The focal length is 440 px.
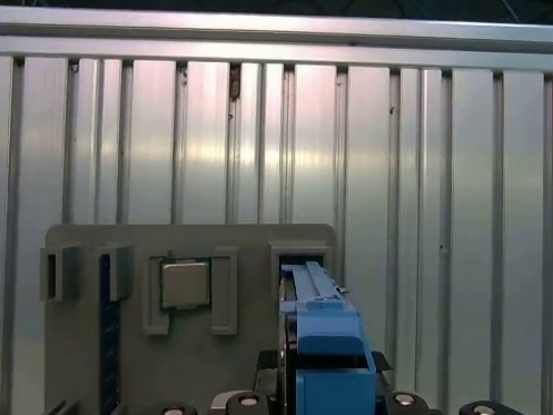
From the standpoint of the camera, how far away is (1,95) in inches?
12.86

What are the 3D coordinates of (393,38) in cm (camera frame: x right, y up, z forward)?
(8.8, 12.8, 32.8)

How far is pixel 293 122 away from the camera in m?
0.33

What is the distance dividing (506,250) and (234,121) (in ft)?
0.74

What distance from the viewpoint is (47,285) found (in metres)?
0.29

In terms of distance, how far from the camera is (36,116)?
0.33 metres

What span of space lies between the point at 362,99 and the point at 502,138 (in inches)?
4.40

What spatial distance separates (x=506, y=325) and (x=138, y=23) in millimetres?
355

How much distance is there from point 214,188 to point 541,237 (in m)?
0.25

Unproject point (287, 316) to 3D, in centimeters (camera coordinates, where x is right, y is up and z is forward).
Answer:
(0.4, -3.4, 13.9)

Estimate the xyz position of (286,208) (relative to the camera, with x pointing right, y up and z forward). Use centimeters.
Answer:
(0.8, -0.1, 32.5)

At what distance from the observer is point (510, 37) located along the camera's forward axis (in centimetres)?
32.7

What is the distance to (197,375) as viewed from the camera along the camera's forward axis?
0.32 meters

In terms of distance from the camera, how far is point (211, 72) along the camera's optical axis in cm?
32.8

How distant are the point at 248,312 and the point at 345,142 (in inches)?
5.61

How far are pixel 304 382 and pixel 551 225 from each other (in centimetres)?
29.6

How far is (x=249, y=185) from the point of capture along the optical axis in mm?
326

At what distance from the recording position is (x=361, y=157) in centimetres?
32.7
